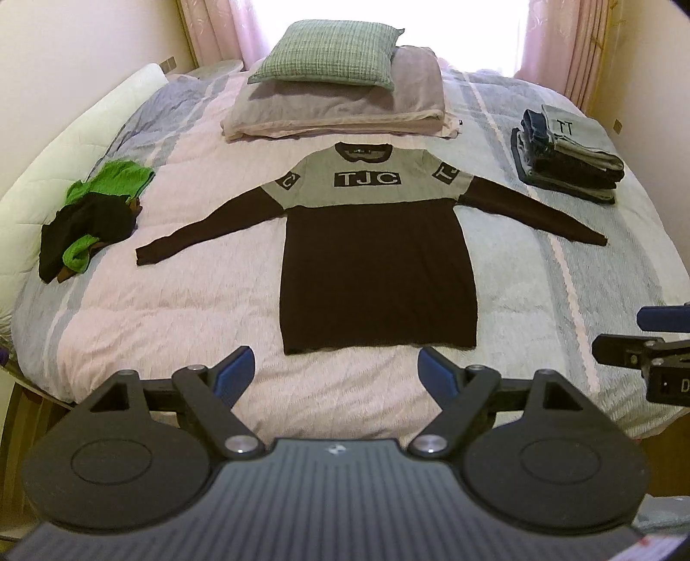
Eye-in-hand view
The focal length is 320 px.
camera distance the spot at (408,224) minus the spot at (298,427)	21.8 cm.
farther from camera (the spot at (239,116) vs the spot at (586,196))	The spot at (239,116).
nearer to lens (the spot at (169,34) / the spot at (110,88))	The spot at (110,88).
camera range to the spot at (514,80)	110.0 cm.
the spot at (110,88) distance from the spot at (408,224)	168.6 cm.
